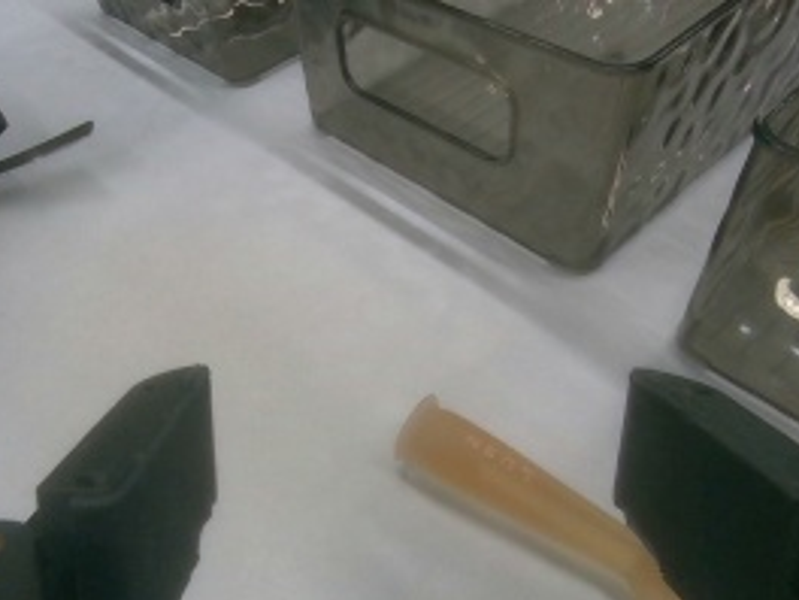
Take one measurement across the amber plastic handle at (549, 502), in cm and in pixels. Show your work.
Physical size ≈ 1.5 cm
Edges: (529, 533), (561, 485)
Size in the image = √((561 - 529)² + (533 - 485)²) = 58 px
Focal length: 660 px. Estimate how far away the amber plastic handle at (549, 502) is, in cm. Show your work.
Depth = focal length × physical size / size in the image = 660 × 1.5 / 58 = 17.1 cm
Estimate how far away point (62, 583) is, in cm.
6.6
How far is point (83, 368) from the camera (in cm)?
22.7
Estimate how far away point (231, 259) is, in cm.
25.3
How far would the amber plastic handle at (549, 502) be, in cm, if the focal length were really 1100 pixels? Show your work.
Depth = focal length × physical size / size in the image = 1100 × 1.5 / 58 = 28.4 cm
